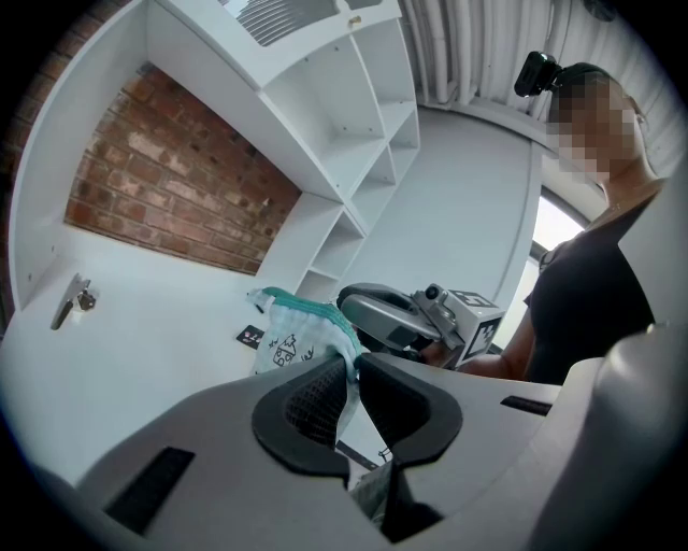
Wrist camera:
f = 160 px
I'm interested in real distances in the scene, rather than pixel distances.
Distance of the point at x=326, y=363 relative to the point at x=342, y=234? Roughly is fine.
=> Around 775 millimeters.
farther from camera: the point at x=231, y=371 than the point at x=342, y=234? Yes or no?
=> no
Do you think the point at x=305, y=390 or the point at x=469, y=253 is closer to the camera?
=> The closer one is the point at x=305, y=390.
